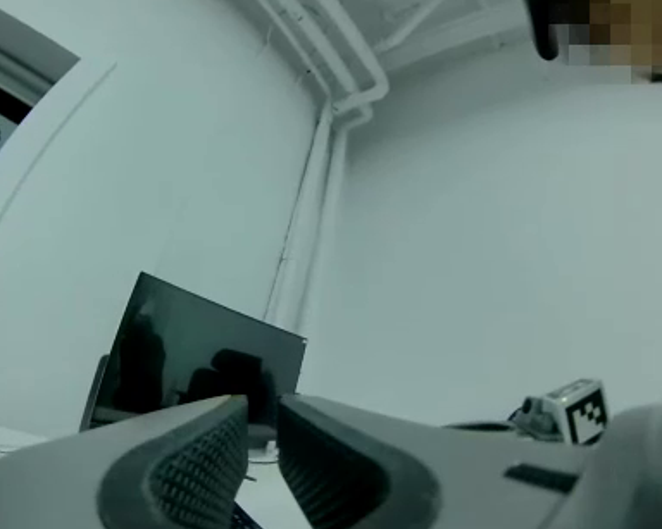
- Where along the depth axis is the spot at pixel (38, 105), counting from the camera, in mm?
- 354 millimeters.
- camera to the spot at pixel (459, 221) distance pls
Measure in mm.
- 1329 millimeters.
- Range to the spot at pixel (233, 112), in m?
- 1.037 meters.
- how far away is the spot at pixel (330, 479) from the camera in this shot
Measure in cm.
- 7.0 centimeters.
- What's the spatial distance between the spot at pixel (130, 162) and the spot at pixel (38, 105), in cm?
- 33.5 centimeters.
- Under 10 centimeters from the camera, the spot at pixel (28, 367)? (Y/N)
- N.
